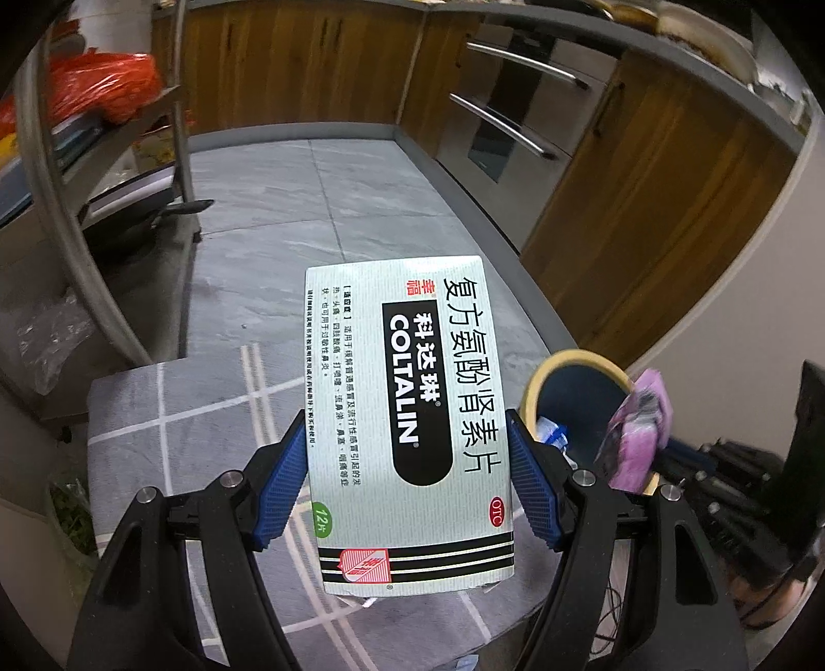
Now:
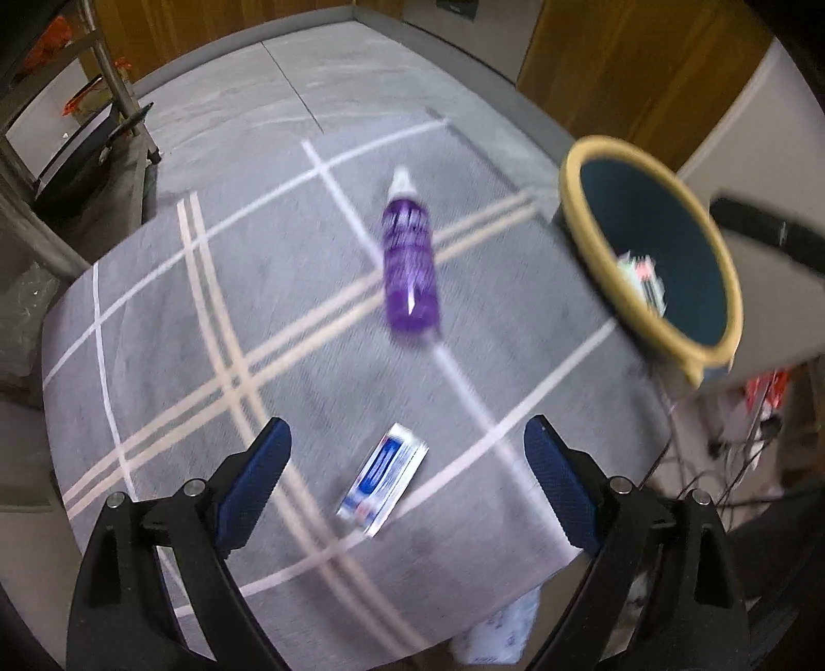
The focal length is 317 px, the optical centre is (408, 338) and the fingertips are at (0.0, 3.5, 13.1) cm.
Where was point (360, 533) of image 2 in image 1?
[355, 606]
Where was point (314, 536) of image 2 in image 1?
[324, 604]
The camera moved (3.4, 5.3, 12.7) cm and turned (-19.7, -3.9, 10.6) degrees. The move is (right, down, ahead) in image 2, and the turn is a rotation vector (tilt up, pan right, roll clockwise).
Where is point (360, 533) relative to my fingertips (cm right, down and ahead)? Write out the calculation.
Same point in image 1: (355, 606)
Lens distortion: too large to triangulate
Estimated depth ≈ 15.5 cm
Right of the camera ≈ -2.8 cm
Down from the camera ≈ 11.2 cm
Offset = (right, down, depth) - fingertips = (-2.8, 11.2, 15.5) - (0.0, 3.5, 13.1) = (-2.8, 7.7, 2.4) cm
Between the fingers? no
